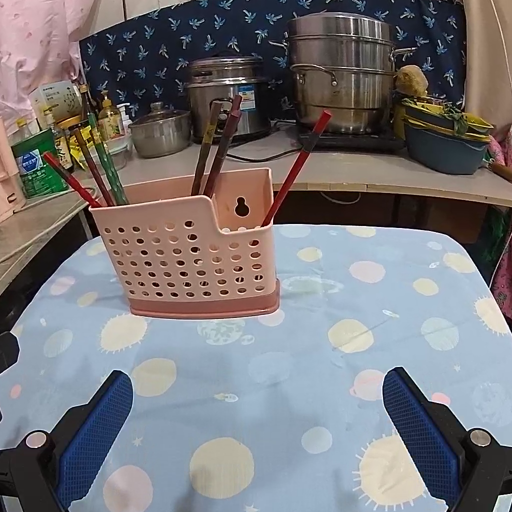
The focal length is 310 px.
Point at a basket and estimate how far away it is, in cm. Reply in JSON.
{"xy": [187, 257], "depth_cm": 30.0}
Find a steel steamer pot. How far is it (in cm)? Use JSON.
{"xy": [340, 54], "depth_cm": 54.2}
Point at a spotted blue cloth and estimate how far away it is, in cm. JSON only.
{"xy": [257, 473], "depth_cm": 20.9}
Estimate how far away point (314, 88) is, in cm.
62.5
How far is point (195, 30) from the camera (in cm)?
78.2
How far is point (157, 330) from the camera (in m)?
0.34
